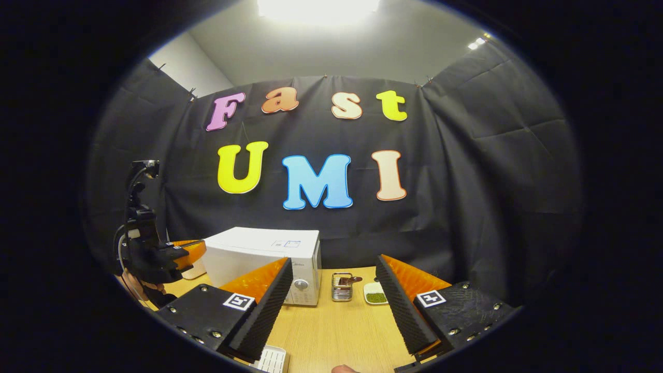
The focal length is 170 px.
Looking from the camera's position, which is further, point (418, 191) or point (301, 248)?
point (418, 191)

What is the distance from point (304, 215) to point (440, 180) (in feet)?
2.43

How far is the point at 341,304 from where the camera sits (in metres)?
0.42

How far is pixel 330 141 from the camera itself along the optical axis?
0.82 metres

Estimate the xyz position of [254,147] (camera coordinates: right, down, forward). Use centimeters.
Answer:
(-42.6, -25.6, 79.3)

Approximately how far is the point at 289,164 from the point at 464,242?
98.9 cm

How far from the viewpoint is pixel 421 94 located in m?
0.86

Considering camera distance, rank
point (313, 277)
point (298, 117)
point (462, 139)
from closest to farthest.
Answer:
point (313, 277), point (462, 139), point (298, 117)

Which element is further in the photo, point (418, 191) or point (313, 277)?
point (418, 191)

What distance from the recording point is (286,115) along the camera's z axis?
0.83 m

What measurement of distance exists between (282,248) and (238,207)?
468mm

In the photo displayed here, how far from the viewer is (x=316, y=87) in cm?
85.6

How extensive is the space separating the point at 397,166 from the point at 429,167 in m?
0.19

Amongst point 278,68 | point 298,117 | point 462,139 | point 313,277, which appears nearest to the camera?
point 313,277

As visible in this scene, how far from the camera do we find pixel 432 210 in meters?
0.75

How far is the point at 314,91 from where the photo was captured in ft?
2.79

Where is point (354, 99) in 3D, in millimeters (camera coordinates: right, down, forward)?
(125, -619, 857)

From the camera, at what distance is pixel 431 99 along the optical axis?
31.32 inches

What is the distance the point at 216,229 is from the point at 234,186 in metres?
0.30

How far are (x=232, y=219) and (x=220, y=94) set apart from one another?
1022 mm

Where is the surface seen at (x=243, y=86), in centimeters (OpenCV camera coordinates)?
(-63.8, -82.8, 82.9)

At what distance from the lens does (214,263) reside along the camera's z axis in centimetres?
38.4

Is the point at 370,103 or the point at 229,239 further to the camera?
the point at 370,103
